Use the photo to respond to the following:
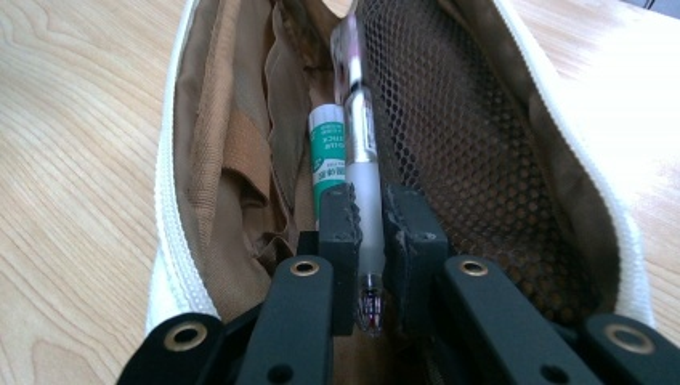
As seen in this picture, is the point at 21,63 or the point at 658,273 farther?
the point at 21,63

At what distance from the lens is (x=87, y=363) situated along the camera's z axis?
14.7 cm

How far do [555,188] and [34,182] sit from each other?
0.254 m

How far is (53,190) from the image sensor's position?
19.5 cm

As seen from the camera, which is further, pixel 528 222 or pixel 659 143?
pixel 659 143

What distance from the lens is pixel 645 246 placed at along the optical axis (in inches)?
7.03

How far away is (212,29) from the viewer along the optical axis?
0.110 m

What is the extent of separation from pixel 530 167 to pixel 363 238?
0.053 meters

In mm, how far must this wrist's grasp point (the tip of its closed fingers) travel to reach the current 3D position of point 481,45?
70

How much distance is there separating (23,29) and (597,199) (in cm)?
39.6

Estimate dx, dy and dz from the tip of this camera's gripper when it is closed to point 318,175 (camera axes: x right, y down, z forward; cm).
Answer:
(-1.9, -1.7, 6.0)

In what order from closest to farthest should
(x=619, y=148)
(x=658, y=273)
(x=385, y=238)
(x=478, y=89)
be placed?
(x=385, y=238) → (x=478, y=89) → (x=658, y=273) → (x=619, y=148)

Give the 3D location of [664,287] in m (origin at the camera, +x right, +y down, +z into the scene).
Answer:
(0.157, 0.045, 0.166)

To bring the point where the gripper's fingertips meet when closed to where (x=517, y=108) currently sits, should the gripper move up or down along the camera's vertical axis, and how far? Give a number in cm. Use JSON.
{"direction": "up", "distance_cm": 3.4}

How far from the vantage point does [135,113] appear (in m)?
0.228

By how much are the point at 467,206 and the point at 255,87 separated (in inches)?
3.39

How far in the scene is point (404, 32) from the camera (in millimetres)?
155

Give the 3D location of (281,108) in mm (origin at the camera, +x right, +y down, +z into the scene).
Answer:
(-27, -41, 166)

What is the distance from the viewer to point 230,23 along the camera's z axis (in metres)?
0.119

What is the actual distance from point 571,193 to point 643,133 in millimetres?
212

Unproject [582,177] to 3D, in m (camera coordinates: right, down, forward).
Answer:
(0.050, -0.003, 0.071)

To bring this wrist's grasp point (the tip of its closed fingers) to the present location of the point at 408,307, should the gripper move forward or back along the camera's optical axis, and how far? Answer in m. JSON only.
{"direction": "back", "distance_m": 0.032}

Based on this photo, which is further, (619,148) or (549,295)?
(619,148)

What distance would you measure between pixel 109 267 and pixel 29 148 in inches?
4.28

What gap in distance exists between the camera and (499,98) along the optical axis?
0.115 metres

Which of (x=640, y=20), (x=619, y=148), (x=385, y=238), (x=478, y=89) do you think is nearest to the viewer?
(x=385, y=238)

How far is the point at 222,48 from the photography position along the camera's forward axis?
0.355ft
